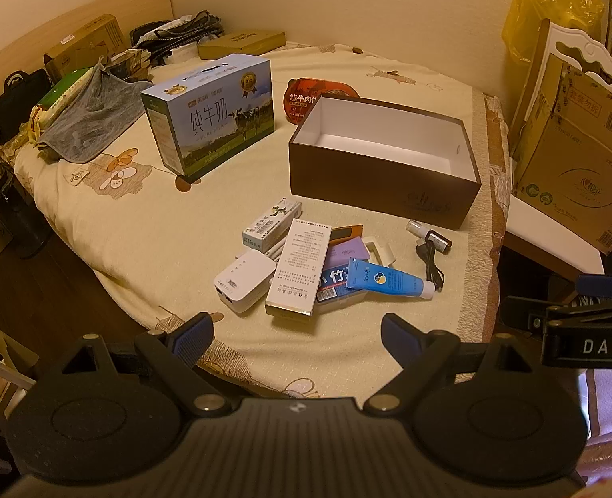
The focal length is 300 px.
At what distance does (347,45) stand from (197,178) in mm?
1095

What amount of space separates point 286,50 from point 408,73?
56.2cm

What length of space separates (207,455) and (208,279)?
0.438 meters

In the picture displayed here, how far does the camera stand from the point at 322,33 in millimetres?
1183

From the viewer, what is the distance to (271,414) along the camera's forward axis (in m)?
0.057

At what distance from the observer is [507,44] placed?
697 mm

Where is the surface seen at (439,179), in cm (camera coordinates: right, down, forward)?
(22.2, -11.3, 45.0)

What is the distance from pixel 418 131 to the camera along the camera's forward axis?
2.061ft

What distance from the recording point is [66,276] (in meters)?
1.005

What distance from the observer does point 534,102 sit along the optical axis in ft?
2.077

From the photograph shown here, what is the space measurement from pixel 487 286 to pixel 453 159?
32.7cm

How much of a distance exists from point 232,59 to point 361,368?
0.676 m

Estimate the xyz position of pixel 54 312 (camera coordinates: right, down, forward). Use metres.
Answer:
(-1.042, 0.269, 0.893)

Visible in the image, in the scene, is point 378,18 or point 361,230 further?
point 378,18

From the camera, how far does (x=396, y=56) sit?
1.110 m

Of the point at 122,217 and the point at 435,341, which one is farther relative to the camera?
the point at 122,217

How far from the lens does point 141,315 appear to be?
16.98 inches

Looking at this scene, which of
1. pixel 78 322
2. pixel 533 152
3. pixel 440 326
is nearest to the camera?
pixel 440 326

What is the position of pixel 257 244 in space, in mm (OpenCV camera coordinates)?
(-74, -7, 453)

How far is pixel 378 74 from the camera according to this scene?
39.95 inches

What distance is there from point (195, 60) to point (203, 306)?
1325mm

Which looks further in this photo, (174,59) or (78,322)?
(174,59)

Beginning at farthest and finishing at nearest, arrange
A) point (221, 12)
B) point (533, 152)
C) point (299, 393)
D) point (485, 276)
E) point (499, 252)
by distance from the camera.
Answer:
1. point (221, 12)
2. point (533, 152)
3. point (499, 252)
4. point (485, 276)
5. point (299, 393)
